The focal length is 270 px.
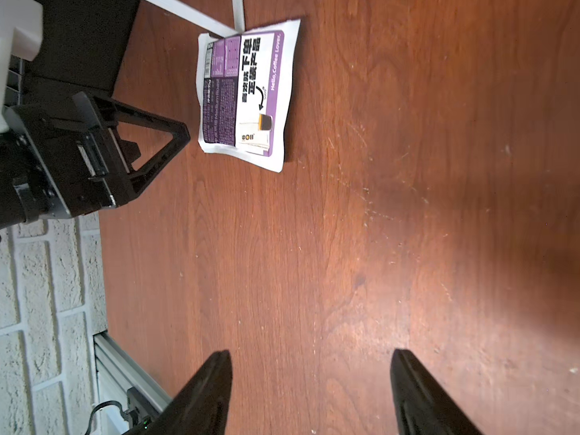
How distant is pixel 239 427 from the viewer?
0.269 meters

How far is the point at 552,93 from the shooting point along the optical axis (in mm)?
100

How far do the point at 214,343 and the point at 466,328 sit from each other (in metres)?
0.238

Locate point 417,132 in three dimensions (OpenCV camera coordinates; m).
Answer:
(0.068, -0.042, 0.136)

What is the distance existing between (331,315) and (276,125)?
0.429 feet

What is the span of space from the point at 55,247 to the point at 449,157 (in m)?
0.697

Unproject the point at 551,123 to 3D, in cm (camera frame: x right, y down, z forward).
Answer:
(10.8, -3.6, 10.1)

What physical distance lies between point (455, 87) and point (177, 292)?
33.0 cm

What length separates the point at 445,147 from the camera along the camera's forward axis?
5.05 inches

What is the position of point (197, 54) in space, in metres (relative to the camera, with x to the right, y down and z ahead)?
(-0.087, -0.146, 0.263)

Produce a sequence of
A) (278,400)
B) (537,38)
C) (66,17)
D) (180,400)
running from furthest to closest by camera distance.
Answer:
(66,17) → (278,400) → (537,38) → (180,400)

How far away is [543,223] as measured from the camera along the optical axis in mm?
105

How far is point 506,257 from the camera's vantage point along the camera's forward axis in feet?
0.377

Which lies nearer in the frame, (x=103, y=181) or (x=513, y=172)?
(x=513, y=172)

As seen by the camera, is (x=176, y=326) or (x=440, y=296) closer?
(x=440, y=296)

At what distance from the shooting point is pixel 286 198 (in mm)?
203

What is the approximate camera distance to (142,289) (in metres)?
0.406

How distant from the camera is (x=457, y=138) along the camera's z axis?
12.4cm

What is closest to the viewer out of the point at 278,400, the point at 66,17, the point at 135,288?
the point at 278,400

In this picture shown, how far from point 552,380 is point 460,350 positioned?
3.6cm

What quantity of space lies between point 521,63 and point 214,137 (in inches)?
8.45

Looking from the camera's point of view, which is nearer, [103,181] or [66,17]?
[103,181]

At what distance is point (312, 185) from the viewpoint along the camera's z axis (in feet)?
0.610
